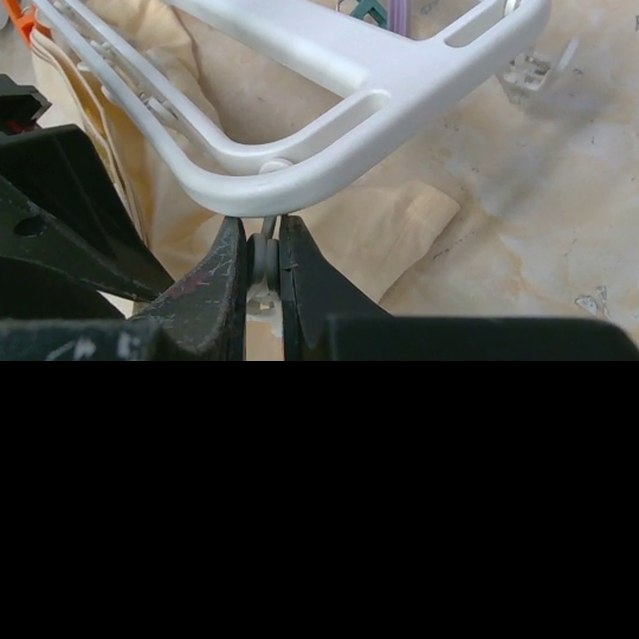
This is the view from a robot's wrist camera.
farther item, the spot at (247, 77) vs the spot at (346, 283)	spot at (247, 77)
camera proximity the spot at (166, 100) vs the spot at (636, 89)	spot at (166, 100)
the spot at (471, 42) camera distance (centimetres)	15
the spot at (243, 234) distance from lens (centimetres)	12
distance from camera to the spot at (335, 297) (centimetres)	9
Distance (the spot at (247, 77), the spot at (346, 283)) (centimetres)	22
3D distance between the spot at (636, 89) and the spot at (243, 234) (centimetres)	18
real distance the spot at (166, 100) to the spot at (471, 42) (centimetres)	10
